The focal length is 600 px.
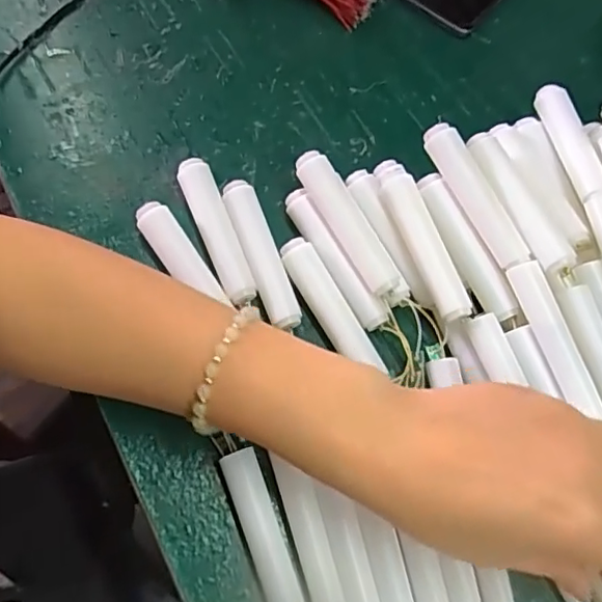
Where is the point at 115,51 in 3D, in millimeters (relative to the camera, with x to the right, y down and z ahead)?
(-125, -169, 383)

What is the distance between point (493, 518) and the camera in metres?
0.236

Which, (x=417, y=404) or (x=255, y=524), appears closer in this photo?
(x=417, y=404)

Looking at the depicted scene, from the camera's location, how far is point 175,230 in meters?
0.329

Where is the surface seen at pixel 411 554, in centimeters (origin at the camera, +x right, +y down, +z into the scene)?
(5.0, 11.5, 29.5)

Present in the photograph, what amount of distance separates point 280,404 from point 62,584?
0.352 m

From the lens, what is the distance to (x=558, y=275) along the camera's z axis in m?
0.315

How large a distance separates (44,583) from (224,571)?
277mm

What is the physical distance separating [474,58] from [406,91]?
0.065m

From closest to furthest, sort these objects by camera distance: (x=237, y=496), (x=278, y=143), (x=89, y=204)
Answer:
(x=237, y=496) < (x=89, y=204) < (x=278, y=143)

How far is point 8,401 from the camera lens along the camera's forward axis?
93.6cm

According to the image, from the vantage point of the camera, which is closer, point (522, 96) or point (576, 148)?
point (576, 148)

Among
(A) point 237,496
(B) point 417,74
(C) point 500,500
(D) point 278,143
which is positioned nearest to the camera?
(C) point 500,500

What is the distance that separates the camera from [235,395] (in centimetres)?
24.3

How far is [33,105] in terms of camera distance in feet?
1.178

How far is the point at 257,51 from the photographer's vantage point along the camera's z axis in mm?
398

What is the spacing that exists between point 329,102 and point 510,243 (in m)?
0.157

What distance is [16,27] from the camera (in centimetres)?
37.9

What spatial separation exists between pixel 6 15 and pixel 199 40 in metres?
0.135

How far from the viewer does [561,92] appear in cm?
36.2

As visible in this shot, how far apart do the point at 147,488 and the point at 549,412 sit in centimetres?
18.1

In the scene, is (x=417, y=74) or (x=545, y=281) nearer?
(x=545, y=281)

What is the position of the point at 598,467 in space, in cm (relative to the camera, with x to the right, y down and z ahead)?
(10.9, 6.0, 23.7)
